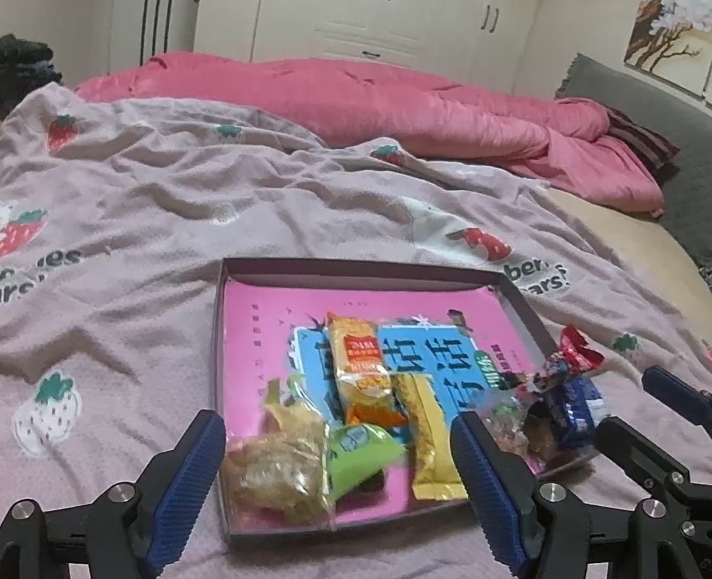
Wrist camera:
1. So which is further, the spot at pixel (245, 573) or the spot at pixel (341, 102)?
The spot at pixel (341, 102)
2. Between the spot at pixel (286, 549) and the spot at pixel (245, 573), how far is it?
Approx. 1.1 inches
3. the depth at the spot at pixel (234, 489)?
Approx. 6.5 inches
